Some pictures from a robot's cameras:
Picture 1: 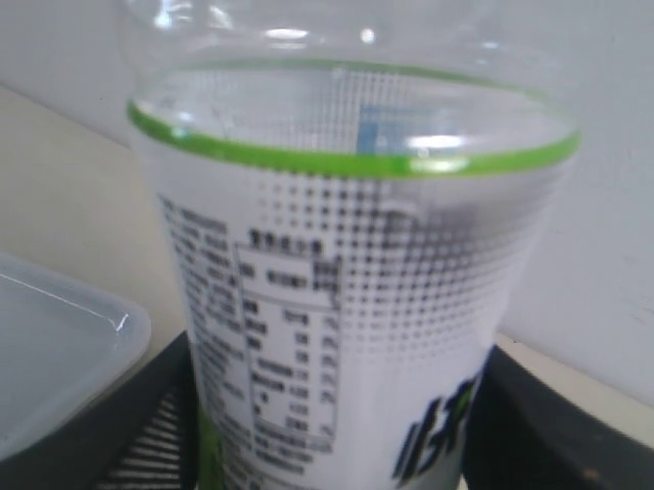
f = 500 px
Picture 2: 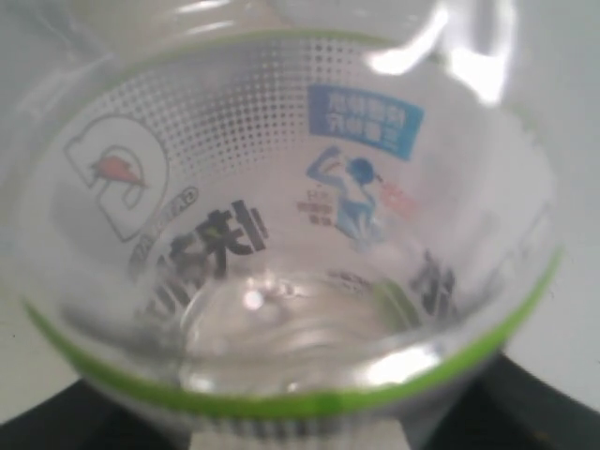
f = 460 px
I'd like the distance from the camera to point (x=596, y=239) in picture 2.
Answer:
Around 0.23 m.
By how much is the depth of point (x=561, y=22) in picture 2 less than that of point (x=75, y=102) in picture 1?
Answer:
0.24 m.
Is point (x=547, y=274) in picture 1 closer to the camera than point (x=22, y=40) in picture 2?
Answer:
No.
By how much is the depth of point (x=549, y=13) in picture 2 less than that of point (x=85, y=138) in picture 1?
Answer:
0.20 m.
